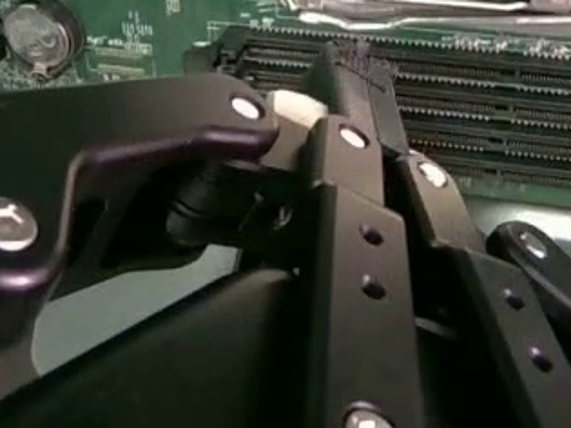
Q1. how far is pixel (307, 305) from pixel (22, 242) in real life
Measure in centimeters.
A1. Approximately 3.1 cm.

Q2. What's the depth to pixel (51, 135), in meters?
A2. It's 0.086 m away.

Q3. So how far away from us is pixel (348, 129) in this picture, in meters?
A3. It's roughly 0.122 m from the lens.

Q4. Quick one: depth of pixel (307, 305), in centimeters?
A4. Approximately 8.1 cm.

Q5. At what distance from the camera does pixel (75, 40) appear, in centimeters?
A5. 20.1 cm or so.

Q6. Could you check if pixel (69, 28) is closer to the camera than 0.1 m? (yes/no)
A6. no

